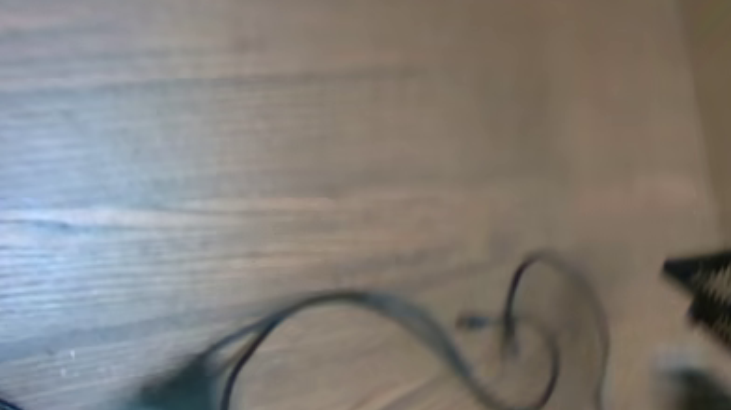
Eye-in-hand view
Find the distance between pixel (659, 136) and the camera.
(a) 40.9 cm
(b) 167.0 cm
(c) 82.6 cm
c
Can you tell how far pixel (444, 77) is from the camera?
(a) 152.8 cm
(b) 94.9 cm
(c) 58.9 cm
c
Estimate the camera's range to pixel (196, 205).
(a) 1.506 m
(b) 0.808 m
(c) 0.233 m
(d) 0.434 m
d
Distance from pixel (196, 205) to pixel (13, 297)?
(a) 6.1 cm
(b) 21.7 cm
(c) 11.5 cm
c
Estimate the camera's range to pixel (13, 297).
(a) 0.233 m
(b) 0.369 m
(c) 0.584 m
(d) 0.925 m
b
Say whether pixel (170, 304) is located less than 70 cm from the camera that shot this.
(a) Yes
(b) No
a
